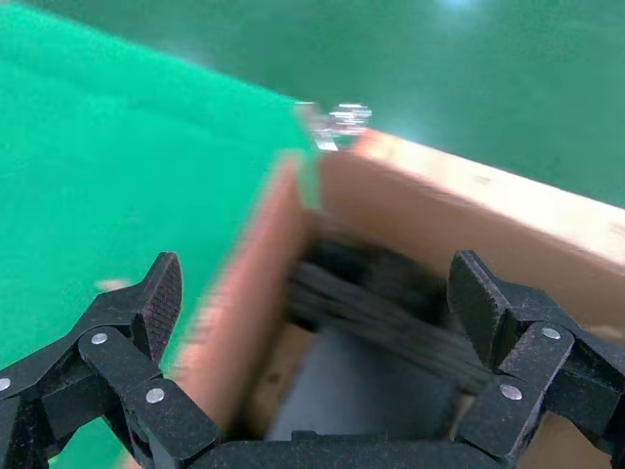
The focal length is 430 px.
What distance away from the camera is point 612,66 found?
0.478m

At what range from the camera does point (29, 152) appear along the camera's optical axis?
489 mm

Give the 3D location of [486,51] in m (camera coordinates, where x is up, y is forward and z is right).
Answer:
(0.206, 0.489, 0.195)

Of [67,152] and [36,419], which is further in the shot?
[67,152]

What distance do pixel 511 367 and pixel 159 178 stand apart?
0.451 meters

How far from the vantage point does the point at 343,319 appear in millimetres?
411

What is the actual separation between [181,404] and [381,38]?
0.504 m

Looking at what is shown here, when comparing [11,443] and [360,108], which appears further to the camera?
[360,108]

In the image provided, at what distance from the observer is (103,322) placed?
10.3 centimetres

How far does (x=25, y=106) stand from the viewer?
19.70 inches

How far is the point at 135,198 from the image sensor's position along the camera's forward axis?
1.551ft

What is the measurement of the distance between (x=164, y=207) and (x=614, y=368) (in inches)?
17.49

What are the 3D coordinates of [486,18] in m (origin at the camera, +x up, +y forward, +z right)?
(0.248, 0.498, 0.199)

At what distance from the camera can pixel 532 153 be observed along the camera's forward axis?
463 mm

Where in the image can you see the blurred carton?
[459,234]

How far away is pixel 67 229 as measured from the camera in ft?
1.540
